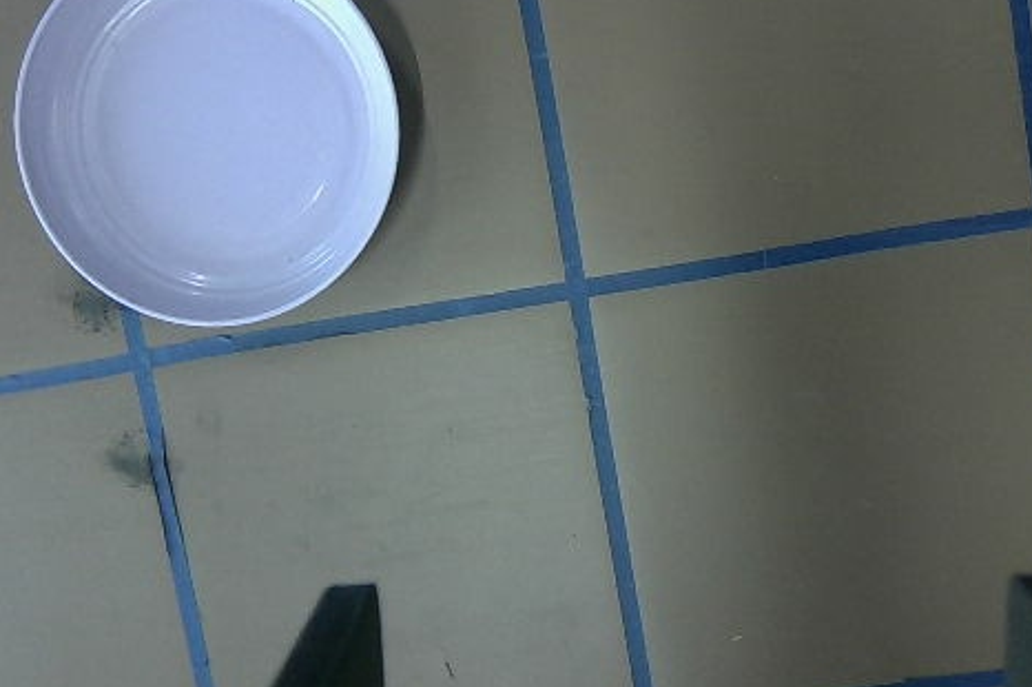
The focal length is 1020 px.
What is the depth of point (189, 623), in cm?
56.2
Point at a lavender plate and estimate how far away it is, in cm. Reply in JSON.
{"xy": [207, 127], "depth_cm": 53.3}
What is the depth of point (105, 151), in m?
0.536
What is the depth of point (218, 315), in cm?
52.6
